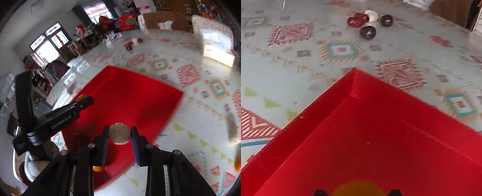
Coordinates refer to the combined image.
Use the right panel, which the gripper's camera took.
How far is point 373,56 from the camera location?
1.067ft

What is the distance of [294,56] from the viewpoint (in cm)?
28.9

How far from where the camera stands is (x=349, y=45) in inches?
13.27

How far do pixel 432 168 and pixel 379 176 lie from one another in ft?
0.173

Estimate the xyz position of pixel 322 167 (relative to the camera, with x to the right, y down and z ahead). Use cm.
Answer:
(-3.1, 5.4, 16.8)

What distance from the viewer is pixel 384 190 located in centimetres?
16.3

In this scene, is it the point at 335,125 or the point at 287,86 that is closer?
the point at 335,125

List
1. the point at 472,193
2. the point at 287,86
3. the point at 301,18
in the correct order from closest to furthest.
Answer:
the point at 472,193 → the point at 287,86 → the point at 301,18

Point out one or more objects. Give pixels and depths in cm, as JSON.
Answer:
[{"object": "table", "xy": [257, 45], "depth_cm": 29.7}, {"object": "red tray", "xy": [450, 154], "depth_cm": 20.6}]

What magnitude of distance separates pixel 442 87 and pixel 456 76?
6.0 centimetres

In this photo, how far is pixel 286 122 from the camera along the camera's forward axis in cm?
20.0

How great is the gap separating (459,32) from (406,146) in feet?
1.571

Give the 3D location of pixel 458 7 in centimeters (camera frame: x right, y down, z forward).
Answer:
(37.5, -36.9, 77.0)

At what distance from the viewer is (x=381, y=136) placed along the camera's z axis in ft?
0.672

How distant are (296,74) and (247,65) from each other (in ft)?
0.227

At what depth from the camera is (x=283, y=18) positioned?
387 millimetres

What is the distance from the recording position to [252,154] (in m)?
0.167

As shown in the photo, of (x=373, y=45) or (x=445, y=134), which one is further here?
(x=373, y=45)
